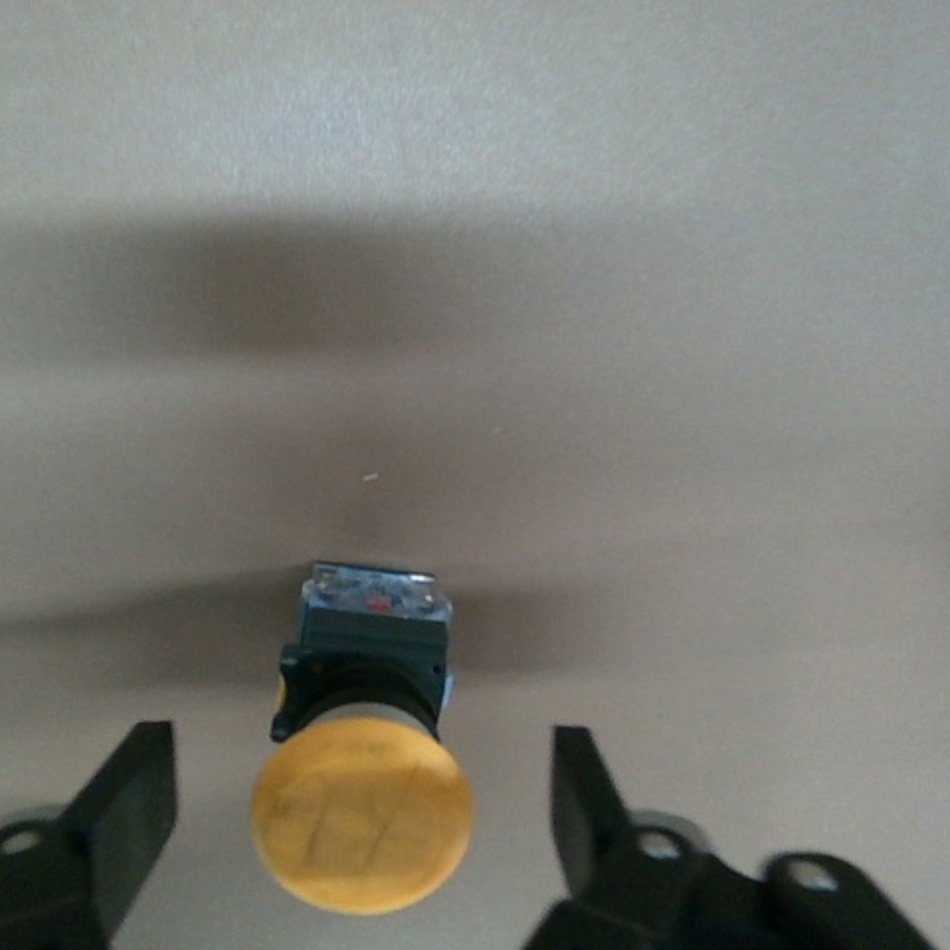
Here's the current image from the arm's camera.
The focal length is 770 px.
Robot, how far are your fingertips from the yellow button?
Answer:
3.6cm.
